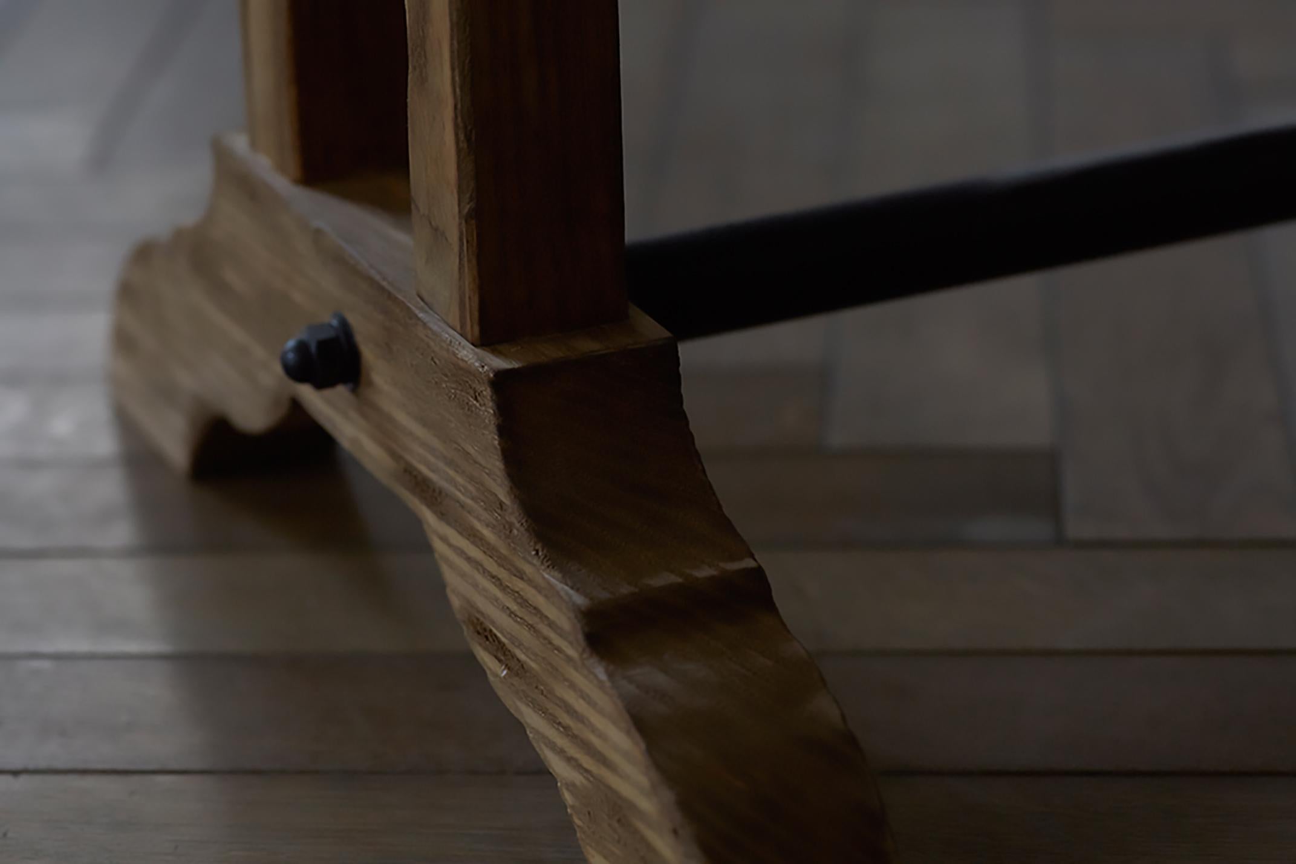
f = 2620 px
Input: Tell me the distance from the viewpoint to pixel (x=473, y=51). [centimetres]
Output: Around 88.4 centimetres.
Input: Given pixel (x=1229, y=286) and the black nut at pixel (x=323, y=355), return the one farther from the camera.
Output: My answer is pixel (x=1229, y=286).
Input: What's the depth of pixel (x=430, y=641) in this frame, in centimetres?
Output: Depth: 106.8 centimetres.
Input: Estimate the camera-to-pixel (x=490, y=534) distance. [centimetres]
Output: It's about 91.4 centimetres away.
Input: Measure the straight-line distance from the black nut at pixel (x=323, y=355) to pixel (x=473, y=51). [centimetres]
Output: That's roughly 15.4 centimetres.
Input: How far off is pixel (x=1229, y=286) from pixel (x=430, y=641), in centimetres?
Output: That's roughly 50.6 centimetres.
